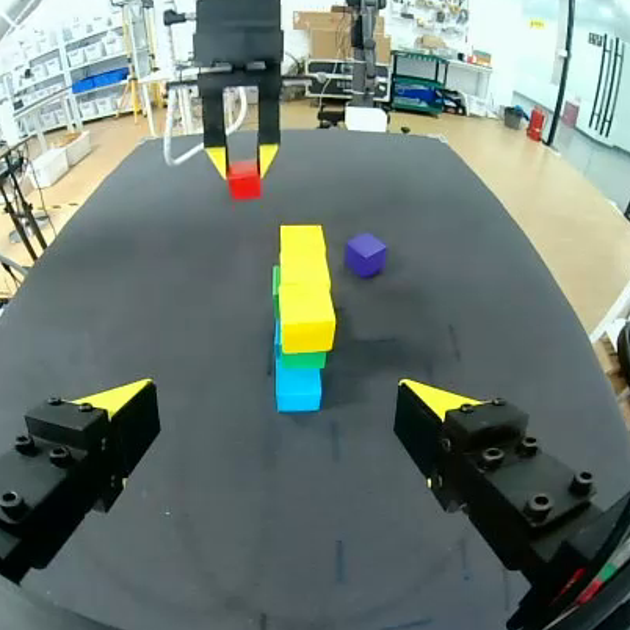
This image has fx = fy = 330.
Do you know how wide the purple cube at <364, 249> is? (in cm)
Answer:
4.0 cm
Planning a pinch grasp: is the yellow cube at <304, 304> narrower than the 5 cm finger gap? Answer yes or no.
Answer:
yes
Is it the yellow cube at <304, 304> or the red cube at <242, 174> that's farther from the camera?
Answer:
the red cube
